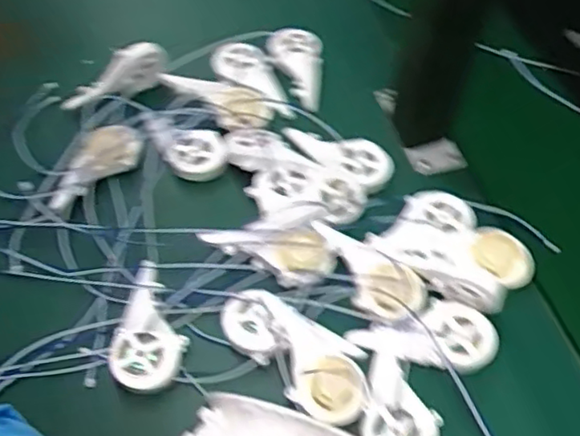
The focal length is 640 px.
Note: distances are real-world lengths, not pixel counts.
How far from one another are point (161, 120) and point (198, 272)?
0.474ft

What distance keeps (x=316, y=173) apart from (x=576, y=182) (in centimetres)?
33.8

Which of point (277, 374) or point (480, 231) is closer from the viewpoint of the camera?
point (277, 374)

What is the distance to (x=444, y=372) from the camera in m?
0.426

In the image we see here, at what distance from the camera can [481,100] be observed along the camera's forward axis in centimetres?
62.2

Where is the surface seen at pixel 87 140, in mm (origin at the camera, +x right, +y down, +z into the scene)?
(-163, -62, 514)

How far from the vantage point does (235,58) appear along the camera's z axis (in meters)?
0.586

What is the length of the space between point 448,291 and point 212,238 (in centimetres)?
17.2

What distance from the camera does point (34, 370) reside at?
1.375 feet

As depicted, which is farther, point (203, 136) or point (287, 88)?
point (287, 88)

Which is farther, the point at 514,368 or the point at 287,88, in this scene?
the point at 287,88

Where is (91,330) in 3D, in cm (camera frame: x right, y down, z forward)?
(-13.6, 7.7, 43.7)

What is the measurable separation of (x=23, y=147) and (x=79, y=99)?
6.2 cm

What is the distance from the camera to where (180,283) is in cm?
44.7

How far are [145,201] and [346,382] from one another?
196 millimetres

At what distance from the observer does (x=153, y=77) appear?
0.558 m

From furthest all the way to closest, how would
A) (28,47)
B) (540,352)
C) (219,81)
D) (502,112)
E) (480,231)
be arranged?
(28,47) > (502,112) > (219,81) > (480,231) > (540,352)

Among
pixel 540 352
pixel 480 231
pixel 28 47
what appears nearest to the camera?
pixel 540 352

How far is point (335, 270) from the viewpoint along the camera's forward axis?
454mm

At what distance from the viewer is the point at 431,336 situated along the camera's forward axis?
1.400 feet

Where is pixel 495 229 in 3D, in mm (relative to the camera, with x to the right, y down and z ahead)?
(155, 8, 480)

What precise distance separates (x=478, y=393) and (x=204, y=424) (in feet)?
0.588

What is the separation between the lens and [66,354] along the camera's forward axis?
1.391ft
